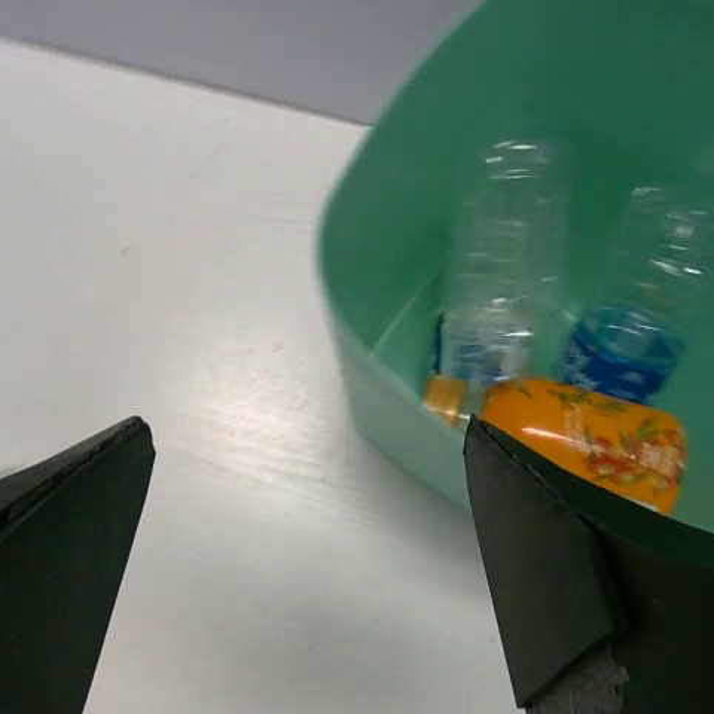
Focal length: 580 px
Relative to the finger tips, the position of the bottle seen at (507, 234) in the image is higher.
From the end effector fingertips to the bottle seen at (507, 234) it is 25 cm.
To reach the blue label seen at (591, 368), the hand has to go right.
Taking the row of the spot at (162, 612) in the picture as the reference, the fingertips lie above it.
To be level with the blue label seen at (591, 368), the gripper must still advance 12 cm.
